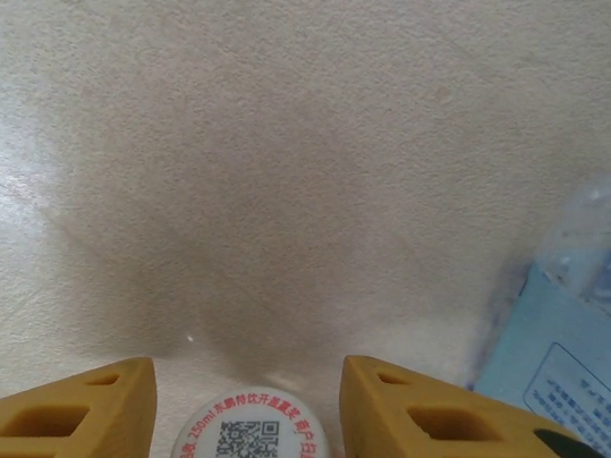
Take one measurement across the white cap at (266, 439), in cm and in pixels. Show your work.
True size: about 2.8 cm
Opposite edges: (177, 439), (327, 439)
Size in pixels = 327 - 177 = 150 px
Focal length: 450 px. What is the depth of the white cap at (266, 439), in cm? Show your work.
Depth = focal length * true size / size in pixels = 450 * 2.8 / 150 = 8.4 cm
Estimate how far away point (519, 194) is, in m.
0.09
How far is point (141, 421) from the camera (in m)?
0.08
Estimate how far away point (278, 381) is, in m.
0.11
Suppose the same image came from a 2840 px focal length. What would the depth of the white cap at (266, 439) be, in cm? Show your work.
Depth = focal length * true size / size in pixels = 2840 * 2.8 / 150 = 53.0 cm
